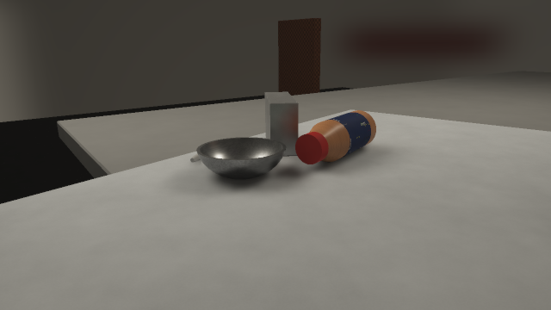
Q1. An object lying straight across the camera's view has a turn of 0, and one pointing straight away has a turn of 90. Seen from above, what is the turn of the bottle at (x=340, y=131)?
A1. 54°.

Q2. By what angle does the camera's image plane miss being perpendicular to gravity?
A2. 74°.

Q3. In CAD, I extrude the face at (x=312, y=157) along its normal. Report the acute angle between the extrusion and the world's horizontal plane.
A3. 0°.

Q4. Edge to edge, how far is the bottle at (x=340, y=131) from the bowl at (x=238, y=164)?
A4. 0.01 metres.

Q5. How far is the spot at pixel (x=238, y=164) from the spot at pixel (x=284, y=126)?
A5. 0.11 metres.

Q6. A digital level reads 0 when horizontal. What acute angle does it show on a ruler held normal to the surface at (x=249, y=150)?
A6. 36°.

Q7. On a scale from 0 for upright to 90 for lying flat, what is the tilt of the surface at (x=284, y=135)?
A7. 0°.

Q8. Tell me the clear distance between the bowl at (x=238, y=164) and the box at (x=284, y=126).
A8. 0.02 metres.

